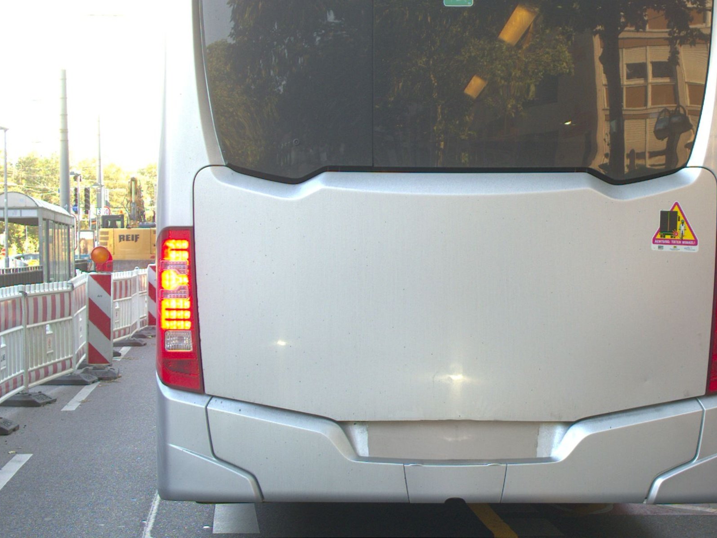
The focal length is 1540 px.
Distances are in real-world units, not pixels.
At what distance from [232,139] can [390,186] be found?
2.22 feet

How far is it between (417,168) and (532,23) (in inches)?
29.6

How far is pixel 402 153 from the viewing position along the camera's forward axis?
627 cm

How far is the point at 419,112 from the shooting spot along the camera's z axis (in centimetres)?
627

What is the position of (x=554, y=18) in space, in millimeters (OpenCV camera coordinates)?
(806, -1025, 6313)

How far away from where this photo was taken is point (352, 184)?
6857 mm

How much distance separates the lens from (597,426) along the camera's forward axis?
625 centimetres

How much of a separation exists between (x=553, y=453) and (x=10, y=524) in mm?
3382

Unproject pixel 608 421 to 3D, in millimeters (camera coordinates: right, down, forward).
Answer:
(1020, 617, 6263)

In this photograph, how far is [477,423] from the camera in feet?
20.7

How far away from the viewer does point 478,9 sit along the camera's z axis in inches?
247

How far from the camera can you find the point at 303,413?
6.30m

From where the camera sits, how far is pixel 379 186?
628cm

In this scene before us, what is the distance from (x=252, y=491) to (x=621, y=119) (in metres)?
2.14

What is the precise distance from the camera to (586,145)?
6250 millimetres

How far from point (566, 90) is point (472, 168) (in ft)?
1.66

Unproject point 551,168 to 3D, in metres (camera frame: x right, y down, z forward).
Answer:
(0.78, -0.40, 6.23)

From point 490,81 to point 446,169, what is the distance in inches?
15.7
